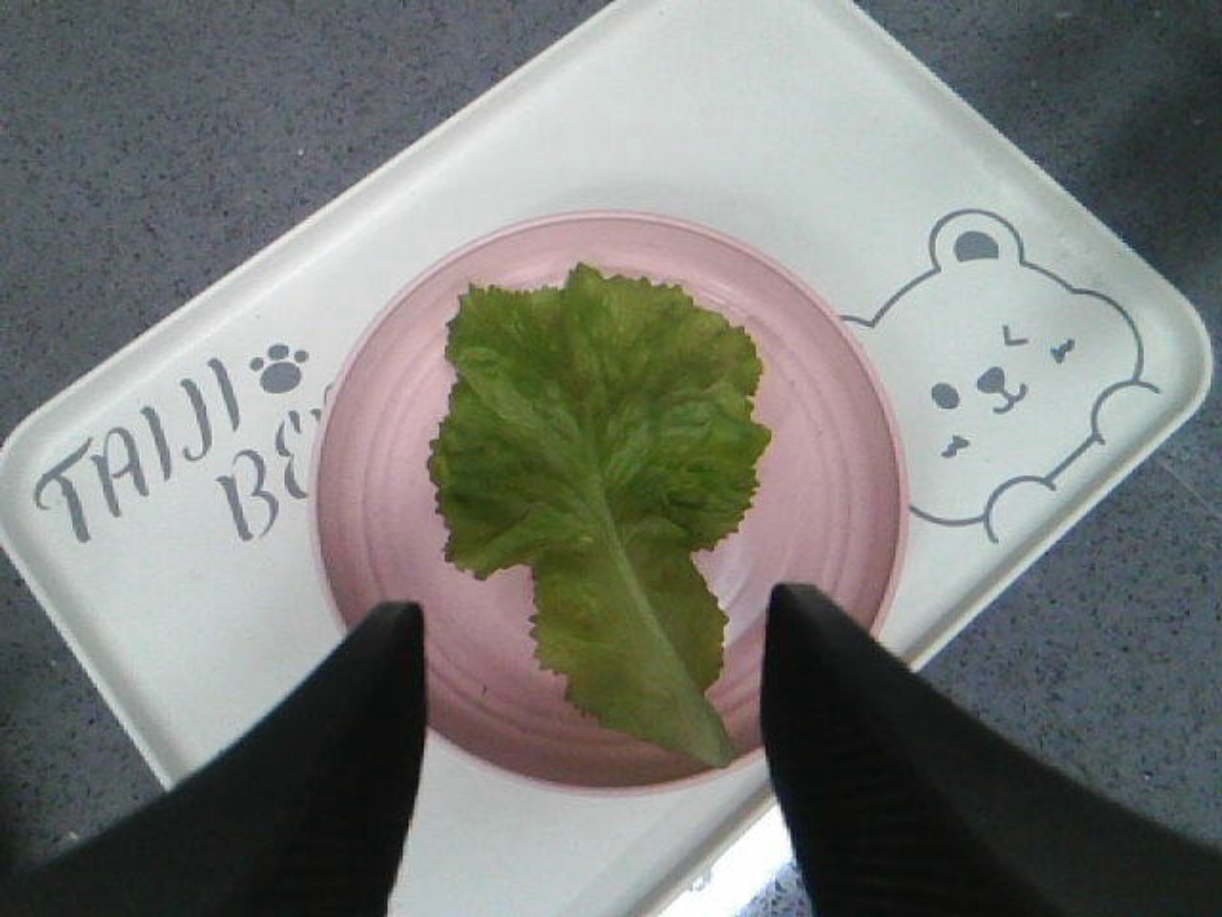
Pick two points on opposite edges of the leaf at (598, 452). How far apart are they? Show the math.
True size ≈ 14.7 cm
Endpoints: (570, 701), (619, 276)
Size in pixels = √((619 − 570)² + (701 − 276)²) = 428 px
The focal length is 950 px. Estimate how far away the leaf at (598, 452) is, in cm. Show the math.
Depth = focal length × true size ÷ size in pixels = 950 × 14.7 ÷ 428 = 32.6 cm
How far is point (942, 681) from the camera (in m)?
0.320
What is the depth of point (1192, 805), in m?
0.310
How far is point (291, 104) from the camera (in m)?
0.388
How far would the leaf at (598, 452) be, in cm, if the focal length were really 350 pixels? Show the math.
Depth = focal length × true size ÷ size in pixels = 350 × 14.7 ÷ 428 = 12.0 cm
